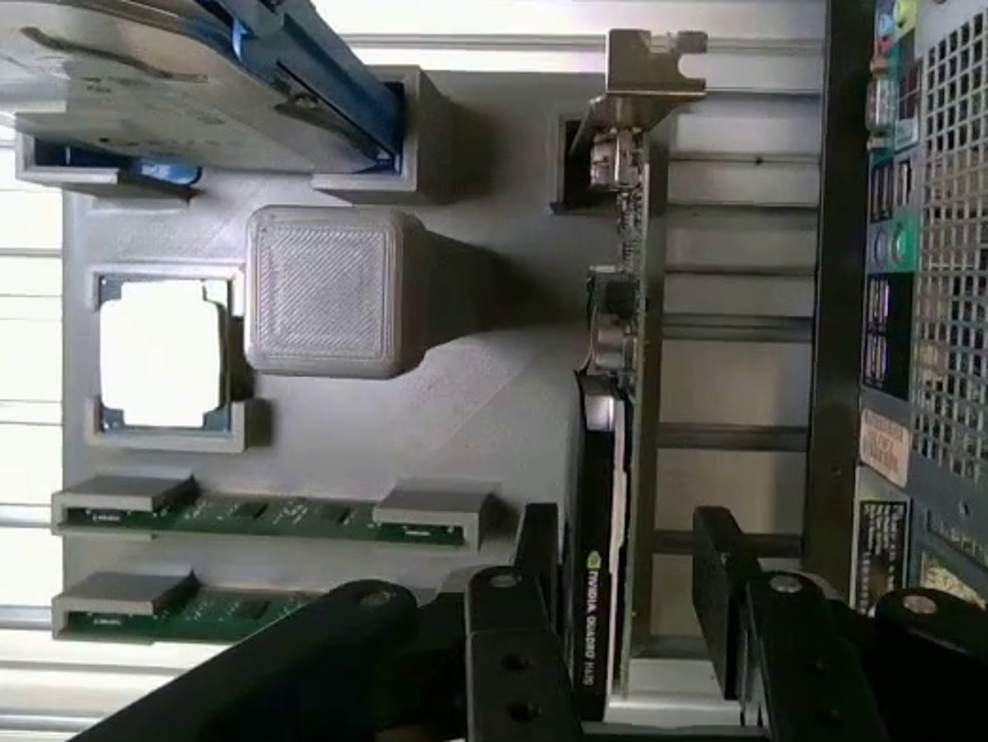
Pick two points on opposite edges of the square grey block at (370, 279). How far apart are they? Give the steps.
Real size: about 2.9 cm
Opposite edges: (370, 207), (370, 379)
Size in pixels = 379 - 207 = 172 px
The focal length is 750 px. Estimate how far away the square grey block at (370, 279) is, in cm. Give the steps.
Depth = focal length * real size / size in pixels = 750 * 2.9 / 172 = 12.6 cm
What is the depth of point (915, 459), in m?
0.204
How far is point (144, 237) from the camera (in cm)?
26.8
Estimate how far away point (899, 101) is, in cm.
22.1
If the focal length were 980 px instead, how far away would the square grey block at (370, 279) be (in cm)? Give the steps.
Depth = focal length * real size / size in pixels = 980 * 2.9 / 172 = 16.5 cm
